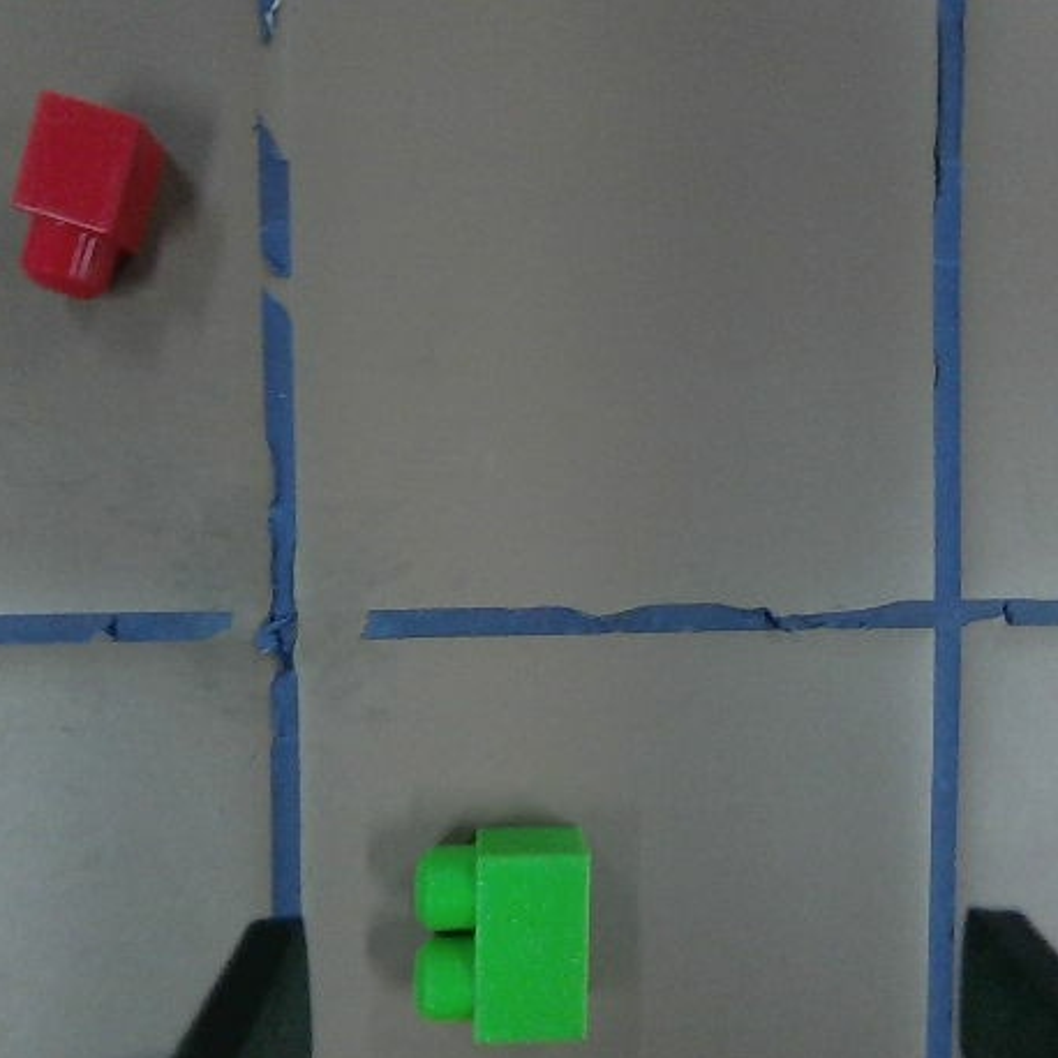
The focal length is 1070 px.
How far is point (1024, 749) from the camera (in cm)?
39.8
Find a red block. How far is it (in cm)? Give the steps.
Location: (91, 165)
Opposite edges: (59, 290), (107, 110)
Apparent span = √((107 − 59)² + (290 − 110)²) = 186 px
Real span ≈ 5.7 cm
Distance from the camera = focal length × real span / apparent span = 1070 × 5.7 / 186 = 32.8 cm
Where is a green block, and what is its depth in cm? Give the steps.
Location: (507, 897)
Opposite edges: (503, 828), (503, 1042)
Apparent span = 1042 − 828 = 214 px
Real span ≈ 6.9 cm
Distance from the camera = focal length × real span / apparent span = 1070 × 6.9 / 214 = 34.5 cm
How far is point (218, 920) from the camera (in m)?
0.378
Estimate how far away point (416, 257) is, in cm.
37.0
